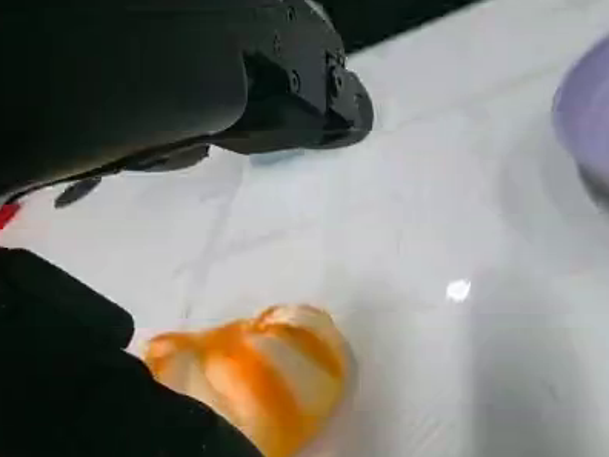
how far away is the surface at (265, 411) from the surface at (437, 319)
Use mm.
89 mm
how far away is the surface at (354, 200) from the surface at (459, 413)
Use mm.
181 mm
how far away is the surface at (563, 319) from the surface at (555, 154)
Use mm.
122 mm
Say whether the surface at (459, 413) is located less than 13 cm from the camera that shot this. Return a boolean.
false
